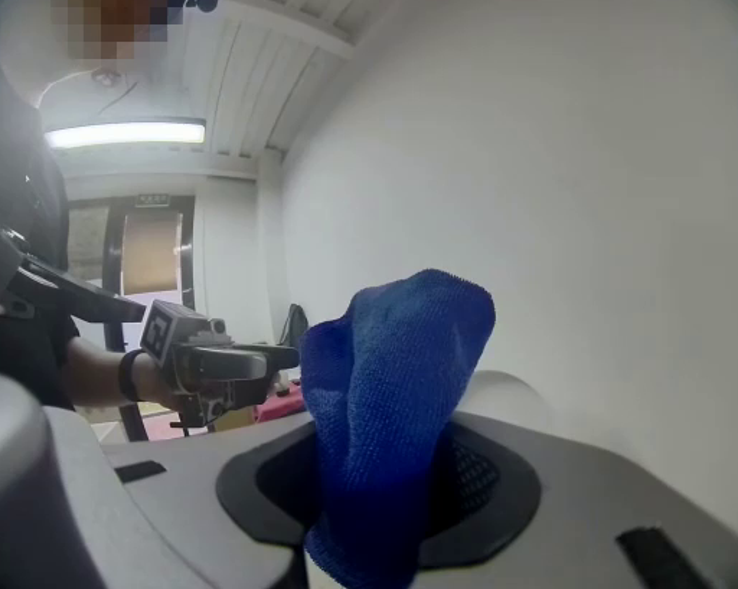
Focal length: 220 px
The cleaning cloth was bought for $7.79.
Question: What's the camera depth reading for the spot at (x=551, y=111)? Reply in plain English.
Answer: The depth of the spot at (x=551, y=111) is 28.4 centimeters.

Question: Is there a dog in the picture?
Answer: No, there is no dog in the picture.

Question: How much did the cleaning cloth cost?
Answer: The cleaning cloth cost $7.79.

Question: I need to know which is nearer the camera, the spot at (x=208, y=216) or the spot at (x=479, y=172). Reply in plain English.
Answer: The nearer to the camera, of the spot at (x=208, y=216) and the spot at (x=479, y=172), is the spot at (x=479, y=172).

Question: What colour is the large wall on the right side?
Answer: White

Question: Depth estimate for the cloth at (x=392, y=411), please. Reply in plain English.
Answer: Along the camera's viewing axis, the cloth at (x=392, y=411) is 6.8 centimeters out.

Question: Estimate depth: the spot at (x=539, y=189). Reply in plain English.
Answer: Looking through the camera, the spot at (x=539, y=189) is about 33.7 centimeters away.

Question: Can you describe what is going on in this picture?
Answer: A blue cloth sticks up in front of the camera in a white-walled room, while a person in dark clothing on the left holds a gripper-like device.

